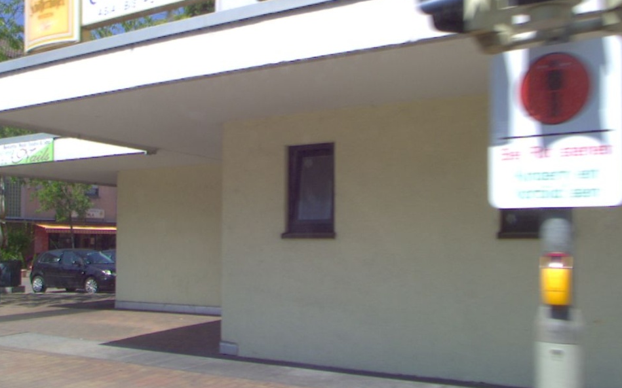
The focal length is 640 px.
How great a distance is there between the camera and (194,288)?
1163cm

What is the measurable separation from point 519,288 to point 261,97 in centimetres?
298

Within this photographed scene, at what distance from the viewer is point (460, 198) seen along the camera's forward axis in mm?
6378

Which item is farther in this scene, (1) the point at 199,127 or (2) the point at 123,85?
(1) the point at 199,127

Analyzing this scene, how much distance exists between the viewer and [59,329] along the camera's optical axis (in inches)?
367

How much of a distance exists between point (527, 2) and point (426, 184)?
168 inches

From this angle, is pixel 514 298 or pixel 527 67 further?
pixel 514 298

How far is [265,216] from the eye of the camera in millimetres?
7396

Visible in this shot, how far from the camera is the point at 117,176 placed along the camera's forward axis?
12.6 metres

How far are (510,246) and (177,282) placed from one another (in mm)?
7207

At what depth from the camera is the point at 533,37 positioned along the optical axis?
8.49ft

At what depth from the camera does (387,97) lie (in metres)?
6.53

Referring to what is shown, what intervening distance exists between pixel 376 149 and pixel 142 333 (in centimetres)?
443

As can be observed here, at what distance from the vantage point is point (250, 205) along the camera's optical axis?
24.6 feet

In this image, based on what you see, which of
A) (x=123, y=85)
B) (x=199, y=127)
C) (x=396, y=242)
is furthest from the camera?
(x=199, y=127)

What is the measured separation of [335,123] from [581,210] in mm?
4766

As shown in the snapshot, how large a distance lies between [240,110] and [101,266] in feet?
48.3

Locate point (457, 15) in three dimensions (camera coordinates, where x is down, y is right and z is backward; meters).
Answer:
(-0.67, 0.57, -2.61)

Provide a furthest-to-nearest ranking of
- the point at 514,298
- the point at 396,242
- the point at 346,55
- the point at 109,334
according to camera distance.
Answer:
the point at 109,334
the point at 396,242
the point at 514,298
the point at 346,55

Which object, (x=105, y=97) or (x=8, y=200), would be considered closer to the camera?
(x=105, y=97)

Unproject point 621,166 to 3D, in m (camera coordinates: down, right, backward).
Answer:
(-0.10, 1.21, -2.66)

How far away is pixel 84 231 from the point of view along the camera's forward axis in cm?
3876

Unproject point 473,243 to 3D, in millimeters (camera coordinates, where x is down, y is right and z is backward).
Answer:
(453, 1542, -6308)
